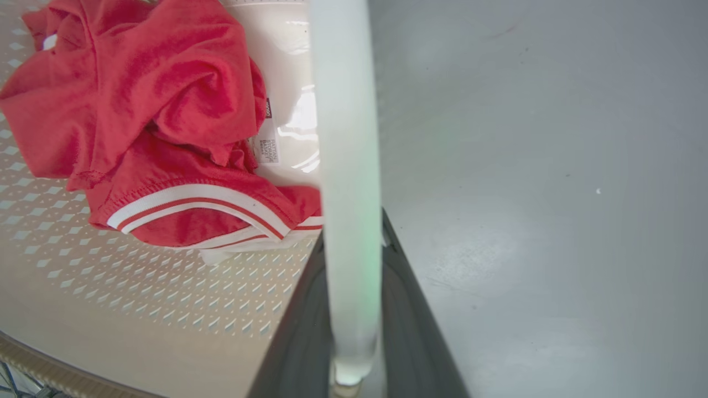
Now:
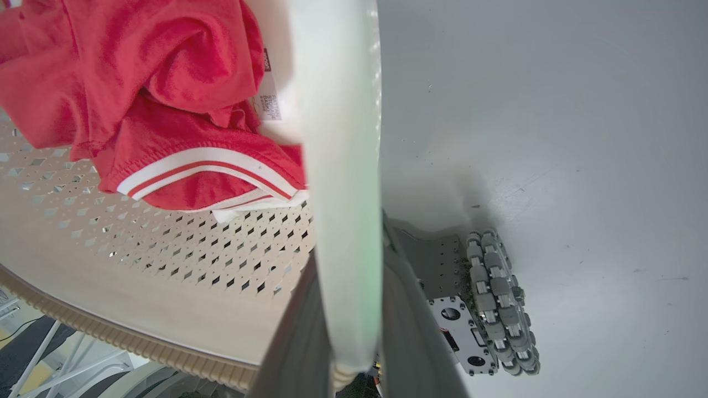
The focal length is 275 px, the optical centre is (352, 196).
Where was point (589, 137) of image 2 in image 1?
[601, 374]
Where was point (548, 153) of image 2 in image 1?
[548, 384]
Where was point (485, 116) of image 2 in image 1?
[465, 333]
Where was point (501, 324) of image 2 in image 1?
out of view
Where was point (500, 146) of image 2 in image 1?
[485, 369]
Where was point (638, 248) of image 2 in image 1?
out of view
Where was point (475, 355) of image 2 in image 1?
out of view
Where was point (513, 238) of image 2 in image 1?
out of view
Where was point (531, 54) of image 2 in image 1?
[534, 275]
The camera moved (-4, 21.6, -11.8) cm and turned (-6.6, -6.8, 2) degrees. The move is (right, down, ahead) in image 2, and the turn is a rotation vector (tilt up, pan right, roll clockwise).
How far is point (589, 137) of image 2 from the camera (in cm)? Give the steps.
Match in image 1: (601, 374)
Lens distortion: too large to triangulate
Depth by eye ≈ 35.8 cm
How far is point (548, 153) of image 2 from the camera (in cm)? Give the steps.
Match in image 1: (548, 384)
Lens distortion: too large to triangulate
Depth by eye ≈ 38.3 cm
